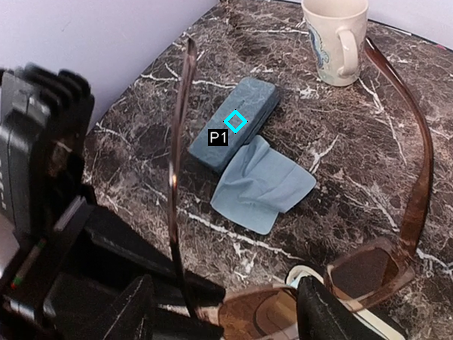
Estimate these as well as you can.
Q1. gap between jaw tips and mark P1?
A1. around 11.9 inches

